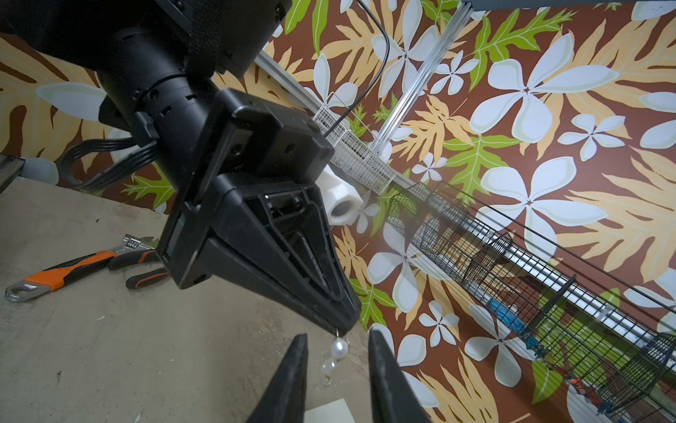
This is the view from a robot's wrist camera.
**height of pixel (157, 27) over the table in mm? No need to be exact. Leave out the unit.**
328

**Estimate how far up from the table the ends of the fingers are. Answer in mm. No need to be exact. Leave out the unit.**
272

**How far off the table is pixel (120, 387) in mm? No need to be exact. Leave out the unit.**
0

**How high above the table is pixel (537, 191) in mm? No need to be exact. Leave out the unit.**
512

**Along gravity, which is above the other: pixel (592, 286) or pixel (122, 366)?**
pixel (592, 286)

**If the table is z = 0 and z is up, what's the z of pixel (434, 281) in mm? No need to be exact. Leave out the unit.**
217

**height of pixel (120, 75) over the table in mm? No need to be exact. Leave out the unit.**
298

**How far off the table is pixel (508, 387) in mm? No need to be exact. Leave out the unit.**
166

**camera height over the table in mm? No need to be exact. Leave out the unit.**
331

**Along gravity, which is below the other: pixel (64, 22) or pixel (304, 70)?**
pixel (64, 22)

